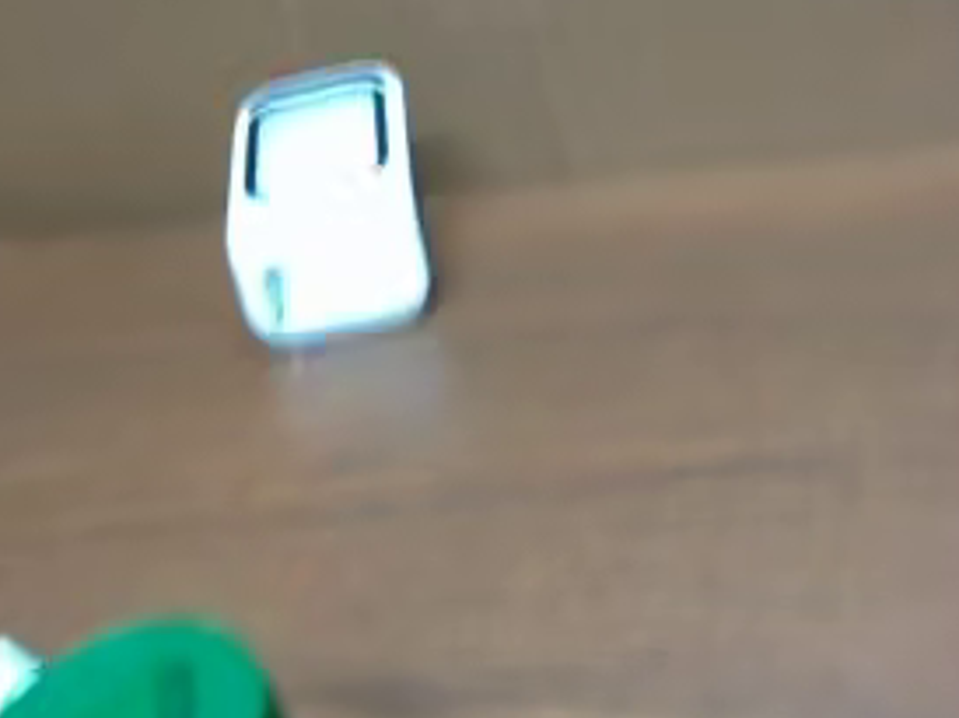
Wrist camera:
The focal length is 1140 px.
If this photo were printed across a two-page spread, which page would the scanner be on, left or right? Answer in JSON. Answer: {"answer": "left"}
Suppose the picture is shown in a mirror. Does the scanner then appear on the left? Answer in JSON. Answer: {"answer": "no"}
